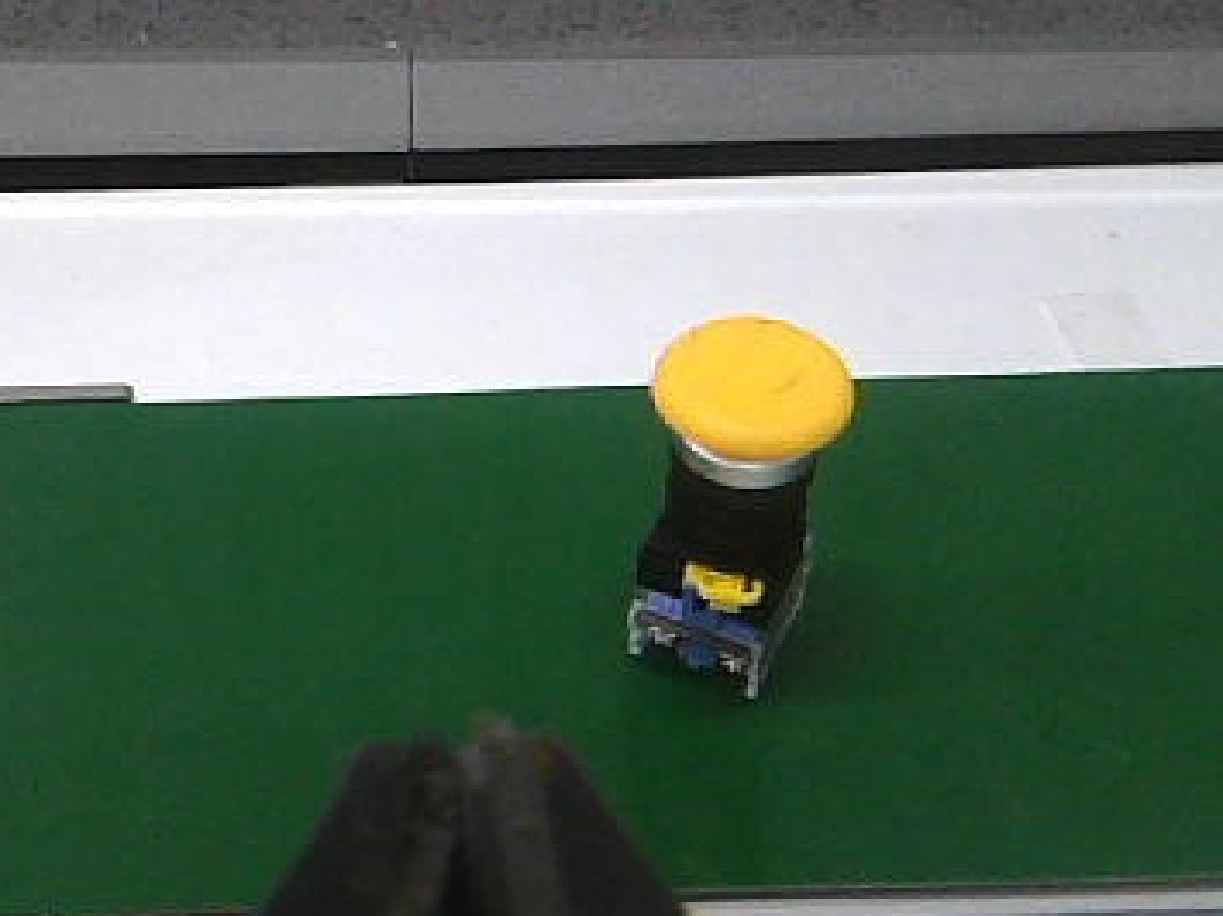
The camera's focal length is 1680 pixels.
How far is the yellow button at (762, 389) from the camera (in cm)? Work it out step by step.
Actual size ≈ 3.7 cm
Opposite edges: (652, 389), (852, 389)
Size in the image = 852 - 652 = 200 px
Distance = focal length × actual size / size in the image = 1680 × 3.7 / 200 = 31.1 cm
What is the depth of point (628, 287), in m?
0.58
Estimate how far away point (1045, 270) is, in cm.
58.3
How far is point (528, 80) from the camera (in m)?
0.60
